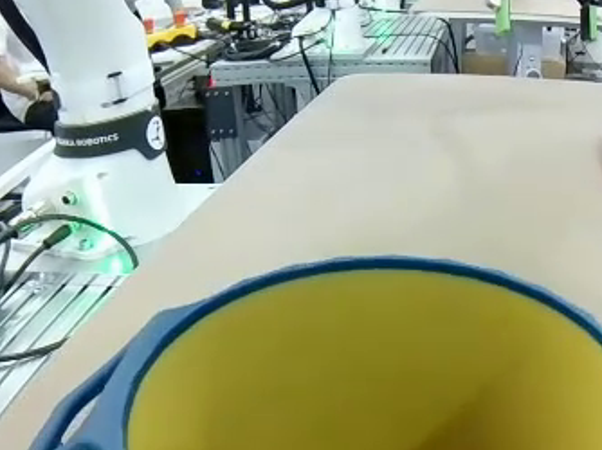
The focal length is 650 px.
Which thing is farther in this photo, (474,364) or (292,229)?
(292,229)

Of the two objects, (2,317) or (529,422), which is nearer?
(529,422)

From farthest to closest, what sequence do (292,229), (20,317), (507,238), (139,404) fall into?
(20,317) > (292,229) > (507,238) > (139,404)

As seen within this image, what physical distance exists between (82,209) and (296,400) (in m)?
0.62

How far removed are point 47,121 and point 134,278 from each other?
6.997 ft

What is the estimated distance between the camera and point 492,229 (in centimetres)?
39.2

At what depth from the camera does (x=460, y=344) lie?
11.0cm

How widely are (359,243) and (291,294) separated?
0.923 ft

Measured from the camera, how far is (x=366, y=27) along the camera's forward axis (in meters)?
2.09

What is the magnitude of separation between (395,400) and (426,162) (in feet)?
1.33

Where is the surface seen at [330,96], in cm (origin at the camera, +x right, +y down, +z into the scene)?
(3.1, -14.3, 71.5)

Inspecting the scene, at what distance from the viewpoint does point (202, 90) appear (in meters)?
2.17

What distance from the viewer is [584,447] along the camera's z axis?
3.55 inches

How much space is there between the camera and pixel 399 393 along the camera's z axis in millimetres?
118

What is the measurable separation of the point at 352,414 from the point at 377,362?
0.041 feet

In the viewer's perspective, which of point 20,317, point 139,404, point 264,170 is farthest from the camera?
point 20,317

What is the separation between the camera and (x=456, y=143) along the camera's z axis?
1.795 ft

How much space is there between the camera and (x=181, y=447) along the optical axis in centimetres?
10.2

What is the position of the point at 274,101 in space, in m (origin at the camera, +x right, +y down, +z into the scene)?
(-0.093, -0.415, 2.170)

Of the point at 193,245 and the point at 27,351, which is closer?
the point at 193,245

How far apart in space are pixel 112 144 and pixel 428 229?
0.40 m

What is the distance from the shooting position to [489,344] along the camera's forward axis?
0.11m

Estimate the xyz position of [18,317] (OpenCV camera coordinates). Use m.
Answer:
(-0.294, 0.087, 0.628)
